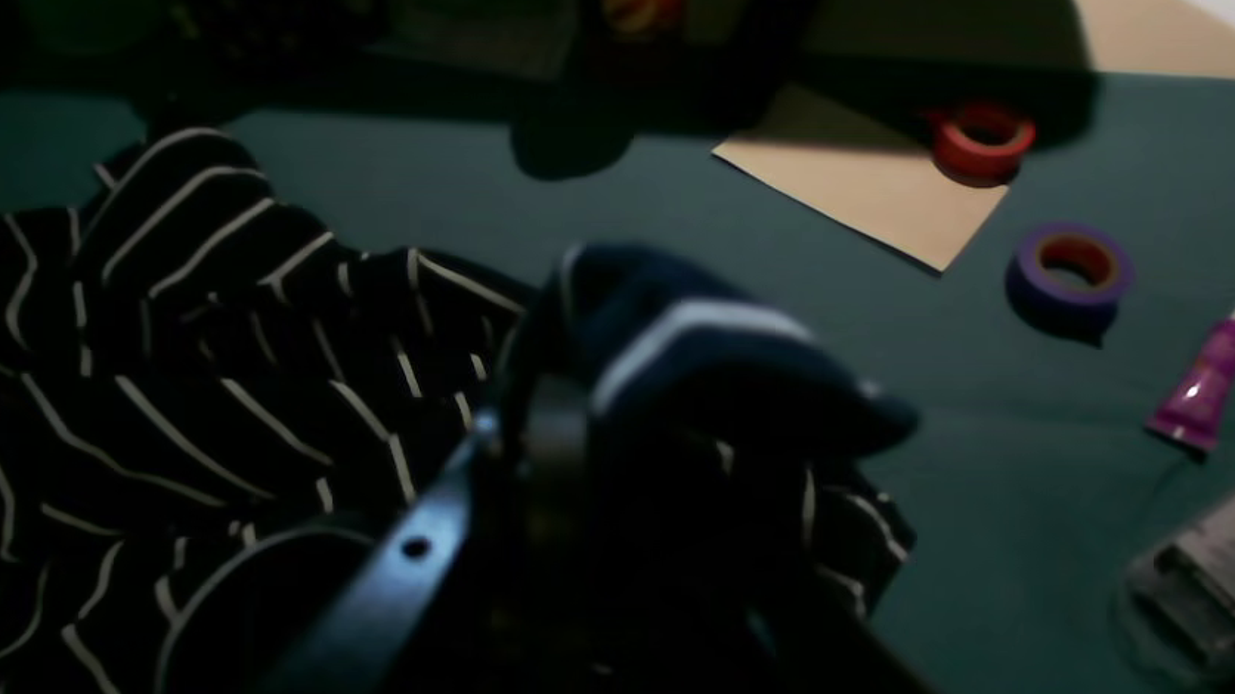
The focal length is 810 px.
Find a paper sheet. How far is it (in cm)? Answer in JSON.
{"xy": [867, 174], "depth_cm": 42.9}
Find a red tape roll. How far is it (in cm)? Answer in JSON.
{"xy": [978, 139], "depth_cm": 44.0}
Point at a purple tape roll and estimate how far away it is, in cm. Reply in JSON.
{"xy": [1067, 269], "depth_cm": 39.5}
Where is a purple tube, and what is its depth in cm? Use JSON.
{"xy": [1204, 377], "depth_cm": 35.9}
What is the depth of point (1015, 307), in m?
0.386
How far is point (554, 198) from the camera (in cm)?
42.0
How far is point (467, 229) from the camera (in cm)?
40.8
